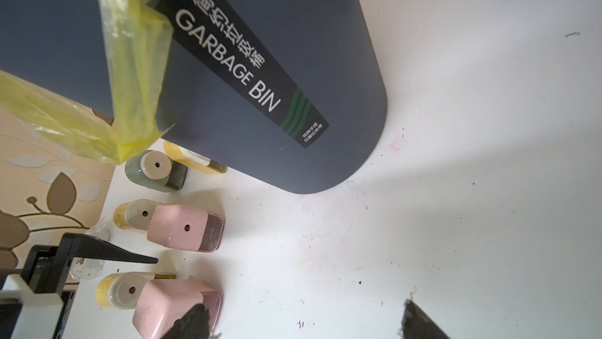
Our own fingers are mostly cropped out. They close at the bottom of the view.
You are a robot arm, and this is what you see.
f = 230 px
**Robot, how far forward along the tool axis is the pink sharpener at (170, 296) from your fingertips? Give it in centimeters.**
Around 12.6 centimetres

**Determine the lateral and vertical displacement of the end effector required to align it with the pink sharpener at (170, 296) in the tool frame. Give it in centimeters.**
16.1 centimetres to the left, then 13.9 centimetres down

